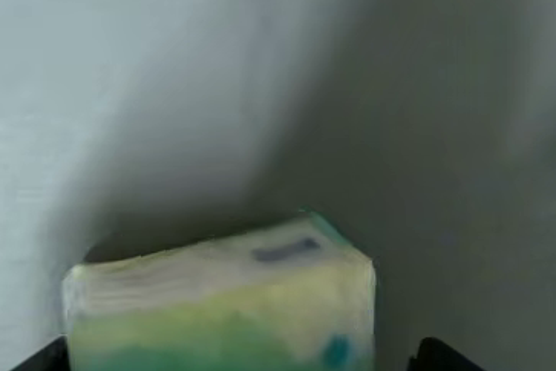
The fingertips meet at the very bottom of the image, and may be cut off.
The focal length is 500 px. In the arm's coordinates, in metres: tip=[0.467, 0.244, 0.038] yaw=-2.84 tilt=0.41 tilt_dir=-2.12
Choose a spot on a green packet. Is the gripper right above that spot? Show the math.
Green packet: pixel (219, 325)
Spot straight below the gripper: (237, 370)
Offset right in the picture ≈ -0.008 m
Offset up in the picture ≈ 0.017 m
Picture right, in the arm's axes = (cos(yaw), sin(yaw)) = (cos(-2.84), sin(-2.84)) = (-0.955, -0.297)
Picture up, in the arm's axes = (-sin(yaw), cos(yaw)) = (0.297, -0.955)
Move = offset right × picture right + offset up × picture up = -0.008 × (-0.955, -0.297) + 0.017 × (0.297, -0.955) = (0.013, -0.014) m
Target = tip + move = (0.467, 0.244) + (0.013, -0.014) = (0.480, 0.230) m
Distance to move = √(0.013² + (-0.014)²) = 0.019 m
Lined up (within 0.02 m)? 0.019 < 0.02, so yes
